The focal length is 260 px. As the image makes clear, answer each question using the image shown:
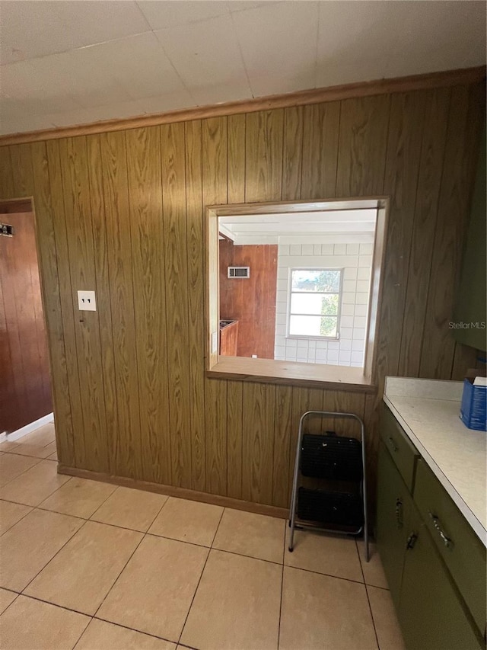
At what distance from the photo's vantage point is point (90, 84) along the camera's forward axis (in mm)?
1306

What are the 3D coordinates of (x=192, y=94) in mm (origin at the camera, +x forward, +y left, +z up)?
(1359, 262, 1194)

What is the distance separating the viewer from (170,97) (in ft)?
4.57

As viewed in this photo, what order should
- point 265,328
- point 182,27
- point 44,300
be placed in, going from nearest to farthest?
point 182,27
point 44,300
point 265,328

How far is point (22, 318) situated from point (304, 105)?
291cm

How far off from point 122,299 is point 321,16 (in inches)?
65.0

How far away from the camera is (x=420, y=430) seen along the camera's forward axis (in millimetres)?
1065

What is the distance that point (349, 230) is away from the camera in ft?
13.6

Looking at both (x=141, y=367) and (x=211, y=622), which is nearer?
(x=211, y=622)

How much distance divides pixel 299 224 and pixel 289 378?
305 centimetres

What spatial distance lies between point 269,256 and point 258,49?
143 inches

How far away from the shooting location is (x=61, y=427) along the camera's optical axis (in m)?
2.04

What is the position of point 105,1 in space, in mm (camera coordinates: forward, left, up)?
(910, 479, 1121)

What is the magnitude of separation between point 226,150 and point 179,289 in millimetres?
830

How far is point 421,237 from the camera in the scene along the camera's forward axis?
1.30m

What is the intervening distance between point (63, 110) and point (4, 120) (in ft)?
1.37

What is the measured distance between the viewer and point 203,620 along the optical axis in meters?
1.14

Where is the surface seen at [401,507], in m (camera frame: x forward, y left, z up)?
(1.09, -0.66, -0.76)

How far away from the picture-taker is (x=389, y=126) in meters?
1.27

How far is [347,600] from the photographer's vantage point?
1.22m

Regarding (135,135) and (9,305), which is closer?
(135,135)

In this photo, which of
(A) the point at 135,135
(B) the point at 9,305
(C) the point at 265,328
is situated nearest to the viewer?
(A) the point at 135,135

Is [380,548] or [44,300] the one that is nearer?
[380,548]
